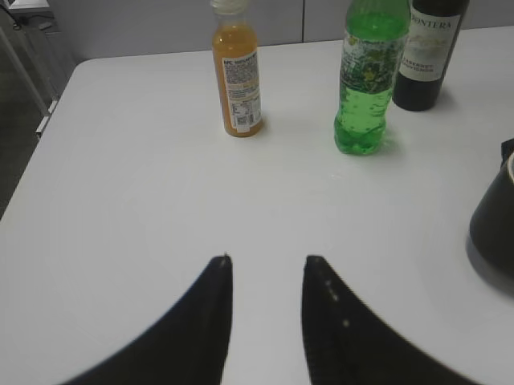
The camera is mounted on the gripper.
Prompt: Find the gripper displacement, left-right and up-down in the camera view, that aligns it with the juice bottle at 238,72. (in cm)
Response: left: 2.7 cm, up: 3.2 cm

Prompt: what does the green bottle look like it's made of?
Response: It looks like translucent green plastic.

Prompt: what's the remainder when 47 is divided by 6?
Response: The remainder is 5, since 6 times 7 is 42.

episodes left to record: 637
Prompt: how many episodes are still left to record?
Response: 637 episodes

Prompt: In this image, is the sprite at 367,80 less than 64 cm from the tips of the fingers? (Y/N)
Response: Y

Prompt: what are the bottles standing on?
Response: a plain white tabletop

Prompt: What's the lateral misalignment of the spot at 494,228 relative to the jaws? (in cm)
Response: right: 19.2 cm

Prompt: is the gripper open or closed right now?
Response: open, at least partly

